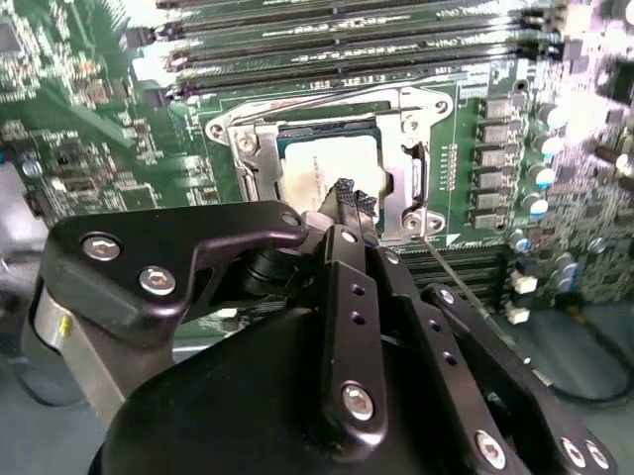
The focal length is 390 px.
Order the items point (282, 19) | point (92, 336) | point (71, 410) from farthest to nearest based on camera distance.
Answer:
point (71, 410) → point (282, 19) → point (92, 336)

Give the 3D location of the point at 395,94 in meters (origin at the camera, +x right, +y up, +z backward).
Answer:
(0.032, 0.057, -0.158)

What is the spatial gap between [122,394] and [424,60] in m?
0.148

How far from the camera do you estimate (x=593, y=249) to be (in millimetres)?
196

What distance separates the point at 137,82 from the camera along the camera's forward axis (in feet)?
0.516

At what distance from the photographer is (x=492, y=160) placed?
16.6 centimetres

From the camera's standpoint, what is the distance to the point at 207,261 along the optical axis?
0.090 m

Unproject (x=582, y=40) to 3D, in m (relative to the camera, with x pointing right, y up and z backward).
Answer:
(0.091, 0.067, -0.132)

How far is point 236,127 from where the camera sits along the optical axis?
0.162 metres

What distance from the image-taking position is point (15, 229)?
0.210 meters

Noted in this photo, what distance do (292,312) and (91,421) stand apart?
0.552 feet

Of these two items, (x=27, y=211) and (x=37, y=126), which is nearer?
(x=37, y=126)

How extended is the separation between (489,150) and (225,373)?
0.144 meters

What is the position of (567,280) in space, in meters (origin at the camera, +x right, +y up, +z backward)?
(0.127, -0.023, -0.197)

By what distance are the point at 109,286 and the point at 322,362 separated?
3.8 cm

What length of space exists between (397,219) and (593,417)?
12.0 cm

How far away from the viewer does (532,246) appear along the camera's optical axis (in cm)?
19.7

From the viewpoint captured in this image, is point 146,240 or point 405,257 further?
point 405,257

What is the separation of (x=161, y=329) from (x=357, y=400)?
3.6 centimetres

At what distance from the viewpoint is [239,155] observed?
168 millimetres

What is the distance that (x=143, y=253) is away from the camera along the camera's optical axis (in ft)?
0.247

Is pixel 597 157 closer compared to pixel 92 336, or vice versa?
pixel 92 336

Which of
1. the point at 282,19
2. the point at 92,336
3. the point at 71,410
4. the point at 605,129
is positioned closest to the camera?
the point at 92,336
